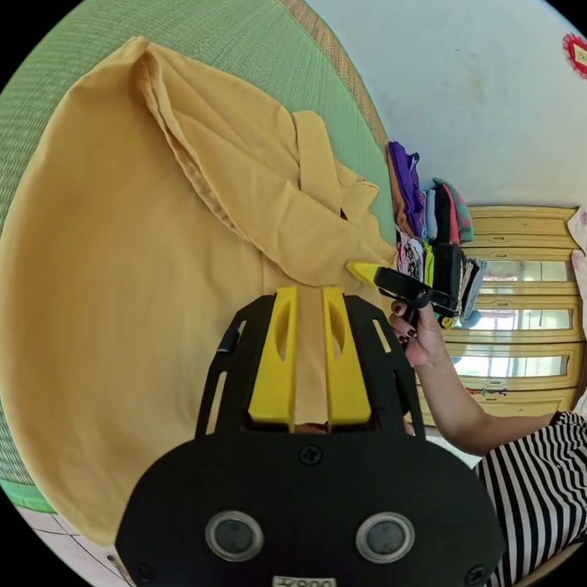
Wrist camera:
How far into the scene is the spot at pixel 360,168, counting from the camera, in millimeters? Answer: Approx. 524 millimeters.
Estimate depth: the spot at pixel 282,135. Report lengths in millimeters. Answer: Approx. 233 millimeters.
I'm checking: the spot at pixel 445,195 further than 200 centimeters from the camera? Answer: No.
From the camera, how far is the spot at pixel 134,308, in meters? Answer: Approx. 0.119 meters.
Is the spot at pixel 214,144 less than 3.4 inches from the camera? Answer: No.
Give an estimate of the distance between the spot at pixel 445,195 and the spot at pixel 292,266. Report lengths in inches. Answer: Approx. 68.3 inches.
